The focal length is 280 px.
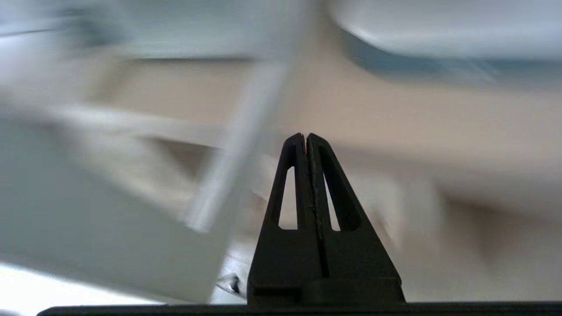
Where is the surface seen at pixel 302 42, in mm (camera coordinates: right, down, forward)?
(34, -202, 503)

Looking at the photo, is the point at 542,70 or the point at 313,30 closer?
the point at 542,70

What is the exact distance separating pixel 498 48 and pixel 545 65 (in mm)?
60

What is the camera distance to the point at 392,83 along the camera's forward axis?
0.410 metres

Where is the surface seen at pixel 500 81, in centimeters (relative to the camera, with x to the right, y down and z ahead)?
(27.5, -9.6, 36.0)

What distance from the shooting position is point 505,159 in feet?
1.062

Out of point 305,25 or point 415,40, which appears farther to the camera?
point 305,25

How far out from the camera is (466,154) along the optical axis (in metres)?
0.336

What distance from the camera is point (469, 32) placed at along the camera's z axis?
13.73 inches

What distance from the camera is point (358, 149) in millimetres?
377

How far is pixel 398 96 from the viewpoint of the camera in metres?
0.396

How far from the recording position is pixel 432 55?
38.4 centimetres

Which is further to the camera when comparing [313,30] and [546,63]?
[313,30]

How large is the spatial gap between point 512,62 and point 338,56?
23.4 centimetres

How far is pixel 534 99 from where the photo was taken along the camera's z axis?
1.101 ft

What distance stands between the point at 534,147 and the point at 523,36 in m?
0.137

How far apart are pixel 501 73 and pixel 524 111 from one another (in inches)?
2.47

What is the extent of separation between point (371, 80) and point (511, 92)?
170 millimetres

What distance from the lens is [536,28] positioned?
0.331 metres

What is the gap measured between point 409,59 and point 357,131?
0.419ft

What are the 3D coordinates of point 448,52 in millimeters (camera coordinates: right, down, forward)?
(218, -138, 376)
